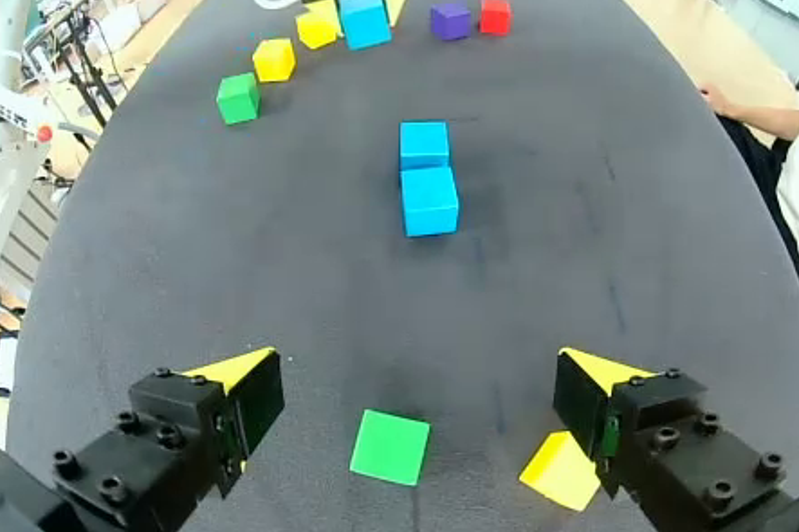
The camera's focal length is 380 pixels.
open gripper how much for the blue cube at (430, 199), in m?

The blue cube at (430, 199): about 0.031 m.

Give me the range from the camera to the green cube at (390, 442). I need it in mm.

About 143 mm from the camera.

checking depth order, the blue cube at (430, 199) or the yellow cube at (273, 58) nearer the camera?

the blue cube

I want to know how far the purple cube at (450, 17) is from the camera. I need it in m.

The purple cube at (450, 17) sits about 0.340 m away.

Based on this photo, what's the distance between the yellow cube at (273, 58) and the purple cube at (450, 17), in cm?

I get 17.5 cm.

